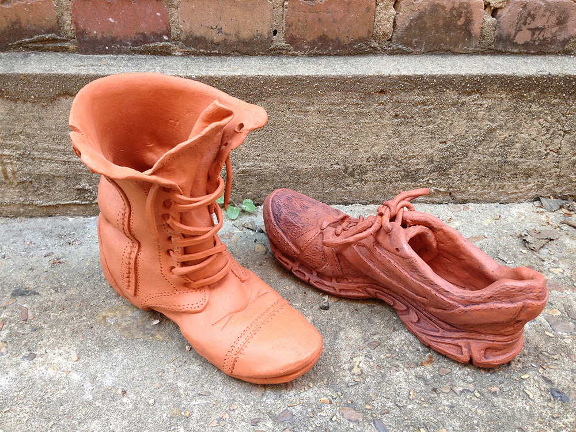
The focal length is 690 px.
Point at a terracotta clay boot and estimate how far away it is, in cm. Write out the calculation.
Pixel: (178, 221)
Edge pixels: (113, 76), (261, 382)
Span in pixels = √((261 - 113)² + (382 - 76)²) = 340 px
True span ≈ 29.0 cm
Distance = focal length × true span / span in pixels = 690 × 29.0 / 340 = 58.9 cm
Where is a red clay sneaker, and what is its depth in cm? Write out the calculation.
Pixel: (409, 272)
Edge pixels: (264, 209), (524, 322)
Span in pixels = √((524 - 264)² + (322 - 209)²) = 283 px
True span ≈ 25.7 cm
Distance = focal length × true span / span in pixels = 690 × 25.7 / 283 = 62.7 cm
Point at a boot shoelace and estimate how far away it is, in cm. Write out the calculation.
Pixel: (193, 233)
Edge pixels: (174, 190), (208, 284)
Span in pixels = √((208 - 174)² + (284 - 190)²) = 100 px
True span ≈ 8.4 cm
Distance = focal length × true span / span in pixels = 690 × 8.4 / 100 = 58.0 cm
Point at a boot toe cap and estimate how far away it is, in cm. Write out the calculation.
Pixel: (279, 349)
Edge pixels: (231, 375), (314, 328)
Span in pixels = √((314 - 231)² + (375 - 328)²) = 95 px
True span ≈ 7.9 cm
Distance = focal length × true span / span in pixels = 690 × 7.9 / 95 = 57.4 cm
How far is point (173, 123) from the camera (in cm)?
60.0
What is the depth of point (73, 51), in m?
0.718
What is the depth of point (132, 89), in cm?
58.1
